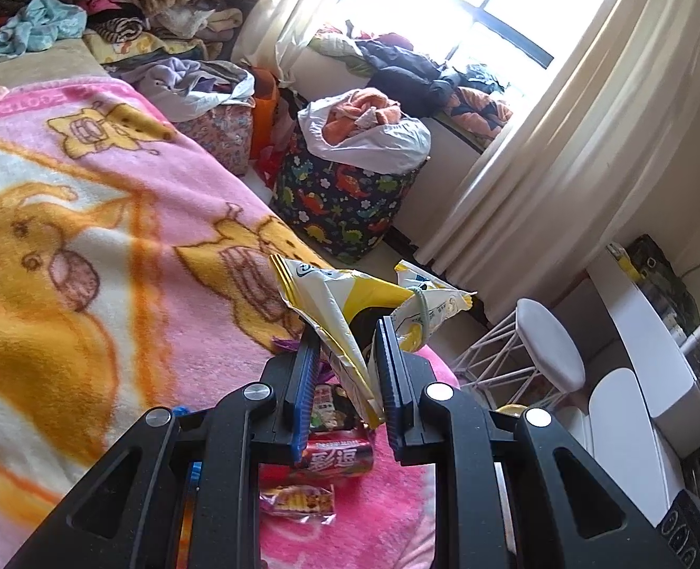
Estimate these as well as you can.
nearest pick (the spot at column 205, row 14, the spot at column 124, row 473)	The spot at column 124, row 473
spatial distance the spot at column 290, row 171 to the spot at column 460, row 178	722 millimeters
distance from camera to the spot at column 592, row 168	991 millimeters
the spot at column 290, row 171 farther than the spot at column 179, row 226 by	876 millimeters
